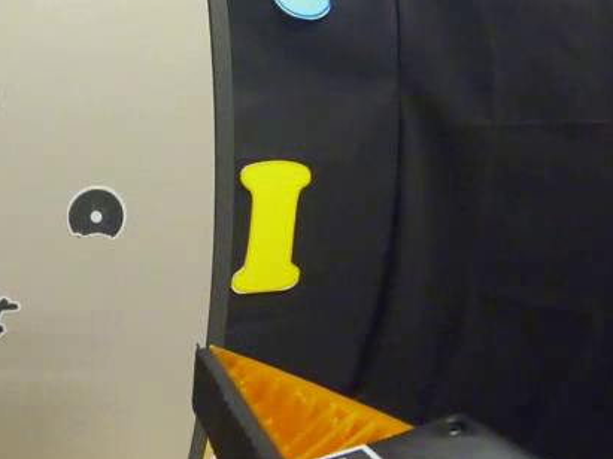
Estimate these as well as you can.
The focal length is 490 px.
> Tell me the distance from the camera to the cabinet door located at column 8, row 192.
A: 21.7 cm
B: 14.9 cm
C: 10.3 cm
D: 31.6 cm
D
> What is the range offset of the spot at column 401, row 72 behind the spot at column 26, row 397?
A: 83.7 cm
B: 117.4 cm
A
> Does the spot at column 76, row 294 or the spot at column 407, row 145 sit farther from the camera?
A: the spot at column 76, row 294
B: the spot at column 407, row 145
B
> At what distance from the camera does the spot at column 343, row 339 appear?
A: 124.8 cm
B: 77.4 cm
A
